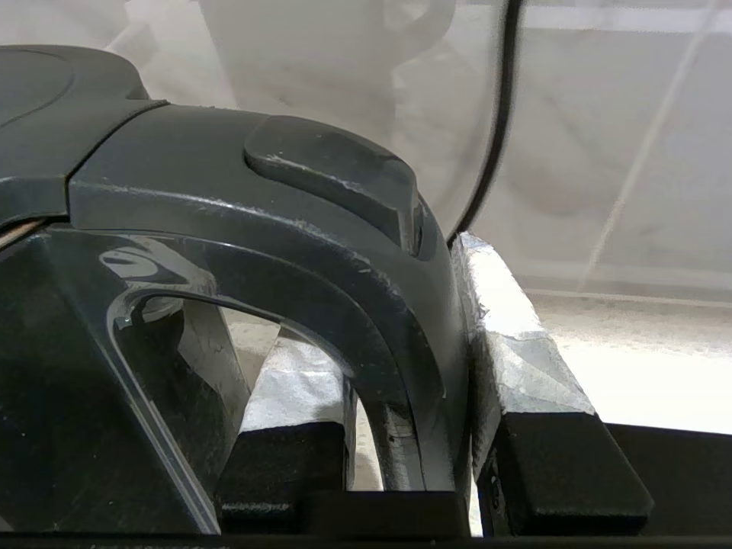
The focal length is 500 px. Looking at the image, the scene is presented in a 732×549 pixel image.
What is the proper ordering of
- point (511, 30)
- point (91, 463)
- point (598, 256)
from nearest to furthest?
point (91, 463)
point (511, 30)
point (598, 256)

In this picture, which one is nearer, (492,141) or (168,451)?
(168,451)

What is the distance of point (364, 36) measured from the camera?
8.87 inches

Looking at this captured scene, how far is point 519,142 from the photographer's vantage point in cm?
25.5

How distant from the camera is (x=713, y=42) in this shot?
0.214 m

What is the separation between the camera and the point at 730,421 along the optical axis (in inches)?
12.25

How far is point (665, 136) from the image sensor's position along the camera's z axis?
0.810ft

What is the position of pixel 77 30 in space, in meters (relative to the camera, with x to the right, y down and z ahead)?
(-0.138, -0.116, 0.233)

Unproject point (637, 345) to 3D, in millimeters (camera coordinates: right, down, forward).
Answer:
(187, 50, 343)

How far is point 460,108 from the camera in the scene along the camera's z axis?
245 mm

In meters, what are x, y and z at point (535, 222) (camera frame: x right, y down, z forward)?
(0.098, -0.030, 0.291)

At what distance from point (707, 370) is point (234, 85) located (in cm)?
34.9

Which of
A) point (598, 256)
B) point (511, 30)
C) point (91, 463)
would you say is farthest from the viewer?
point (598, 256)

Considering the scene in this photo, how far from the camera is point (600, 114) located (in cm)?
24.1

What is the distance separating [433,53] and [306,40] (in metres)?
0.059

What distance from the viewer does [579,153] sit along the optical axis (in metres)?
0.257

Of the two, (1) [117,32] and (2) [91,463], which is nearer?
(2) [91,463]

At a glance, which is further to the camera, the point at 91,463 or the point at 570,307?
the point at 570,307

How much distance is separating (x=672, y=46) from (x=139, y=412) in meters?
0.249

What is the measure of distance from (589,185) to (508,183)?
1.68 inches

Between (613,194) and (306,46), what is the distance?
0.180m

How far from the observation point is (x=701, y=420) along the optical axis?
1.024ft

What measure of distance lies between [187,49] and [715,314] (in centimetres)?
35.7
